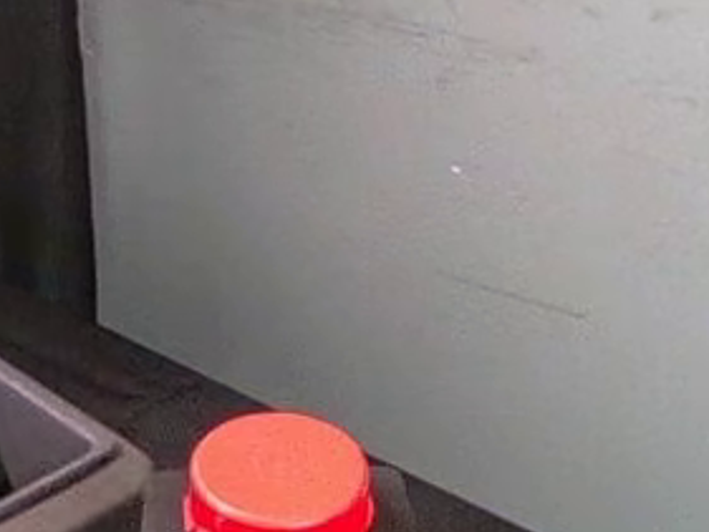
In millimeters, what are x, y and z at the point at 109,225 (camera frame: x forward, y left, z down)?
(1022, 256, -41)

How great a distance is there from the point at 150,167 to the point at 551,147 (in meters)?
0.411

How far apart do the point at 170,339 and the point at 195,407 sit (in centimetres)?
48.2

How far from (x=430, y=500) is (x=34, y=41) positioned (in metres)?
0.620

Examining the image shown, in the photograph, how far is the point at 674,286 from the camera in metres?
0.713

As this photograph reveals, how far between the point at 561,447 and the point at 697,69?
312mm

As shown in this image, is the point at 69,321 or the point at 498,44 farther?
the point at 498,44

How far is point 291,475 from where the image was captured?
14.0cm

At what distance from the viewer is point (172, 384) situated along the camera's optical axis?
1.884 feet

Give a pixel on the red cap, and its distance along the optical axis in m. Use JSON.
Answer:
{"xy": [281, 503], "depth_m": 0.134}

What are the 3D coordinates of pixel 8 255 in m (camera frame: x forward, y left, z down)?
(0.999, 0.358, -0.009)

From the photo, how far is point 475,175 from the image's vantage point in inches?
30.11

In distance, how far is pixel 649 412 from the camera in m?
0.760

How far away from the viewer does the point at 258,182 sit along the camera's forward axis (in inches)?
34.92

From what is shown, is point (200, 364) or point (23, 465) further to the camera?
point (200, 364)

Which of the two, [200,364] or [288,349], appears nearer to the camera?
[288,349]

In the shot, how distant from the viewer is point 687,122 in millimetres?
667

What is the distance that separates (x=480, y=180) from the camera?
2.506ft
